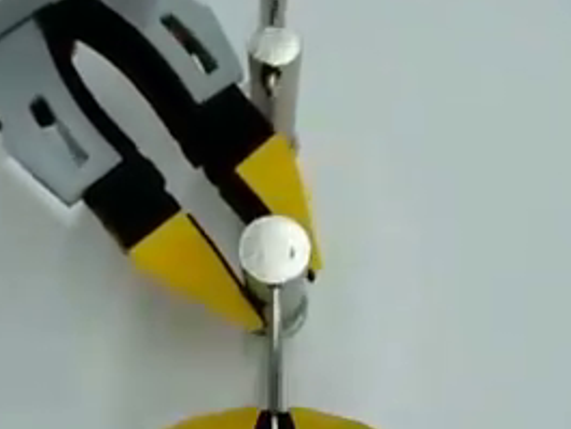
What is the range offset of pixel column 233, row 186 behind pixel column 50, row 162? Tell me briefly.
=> by 1.1 inches
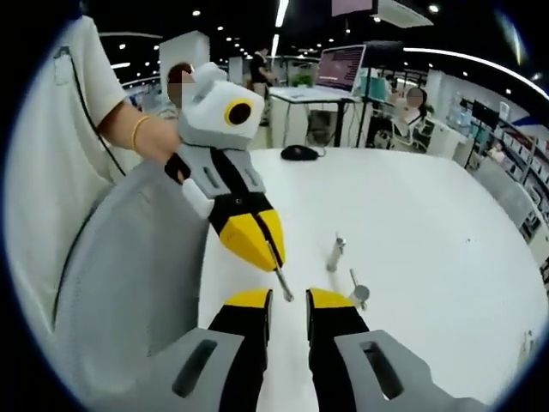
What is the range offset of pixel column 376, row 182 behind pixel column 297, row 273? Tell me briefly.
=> by 7.3 inches
